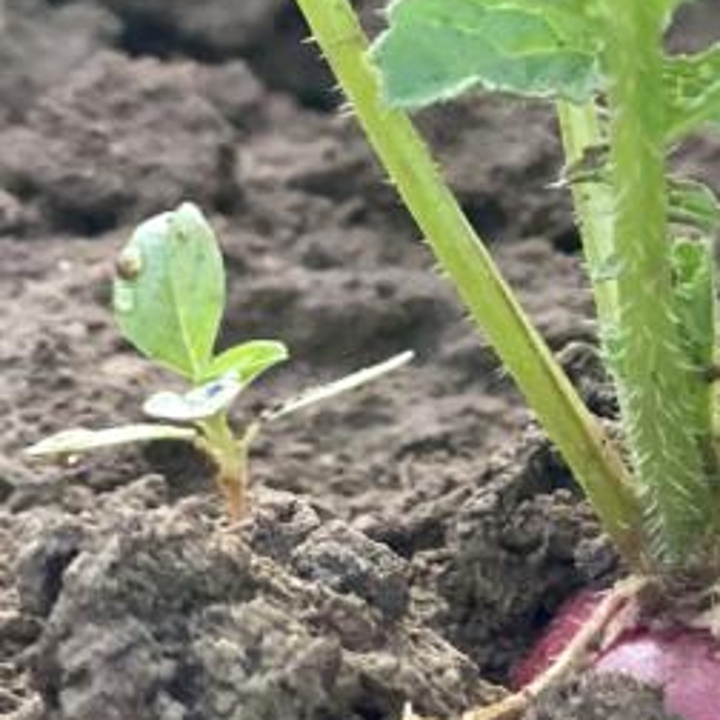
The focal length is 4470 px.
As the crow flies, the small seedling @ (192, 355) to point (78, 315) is 7.4 cm.
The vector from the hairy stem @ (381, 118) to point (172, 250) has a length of 1.8 cm.
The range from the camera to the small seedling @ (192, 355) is 31.8 cm.
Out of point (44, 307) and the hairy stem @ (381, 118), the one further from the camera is point (44, 307).
